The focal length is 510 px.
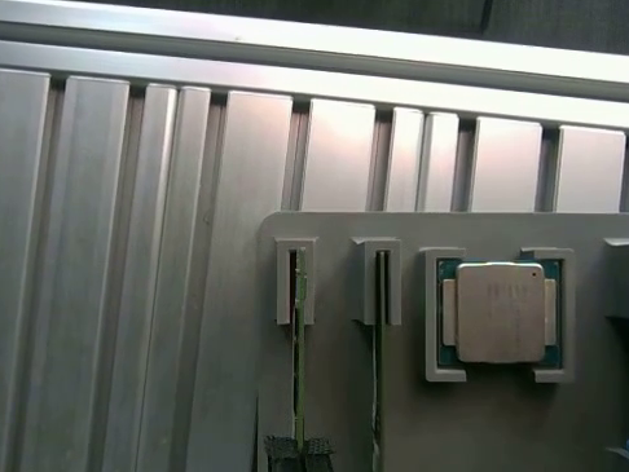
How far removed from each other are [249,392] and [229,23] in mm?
178

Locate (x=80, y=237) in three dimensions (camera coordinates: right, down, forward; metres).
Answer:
(-0.112, 0.001, 0.237)

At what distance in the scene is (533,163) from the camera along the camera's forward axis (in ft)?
0.830

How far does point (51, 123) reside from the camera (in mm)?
243

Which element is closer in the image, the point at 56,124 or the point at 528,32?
the point at 56,124

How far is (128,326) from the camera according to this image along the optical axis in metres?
0.234

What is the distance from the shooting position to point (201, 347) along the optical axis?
23.5 centimetres

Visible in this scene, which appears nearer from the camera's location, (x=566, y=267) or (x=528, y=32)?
(x=566, y=267)

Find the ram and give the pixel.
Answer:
[299, 336]

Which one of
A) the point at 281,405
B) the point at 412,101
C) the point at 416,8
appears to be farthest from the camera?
the point at 416,8

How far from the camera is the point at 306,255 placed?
0.216m

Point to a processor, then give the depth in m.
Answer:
(497,313), 0.224 m

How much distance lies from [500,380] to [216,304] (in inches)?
5.31

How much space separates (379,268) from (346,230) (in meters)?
0.033

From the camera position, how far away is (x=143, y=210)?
0.787 ft

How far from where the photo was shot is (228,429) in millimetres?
232

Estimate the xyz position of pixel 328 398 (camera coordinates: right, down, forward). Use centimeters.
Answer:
(0.6, 7.4, 23.0)

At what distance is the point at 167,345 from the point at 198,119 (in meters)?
0.110

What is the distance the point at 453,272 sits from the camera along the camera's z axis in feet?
0.747
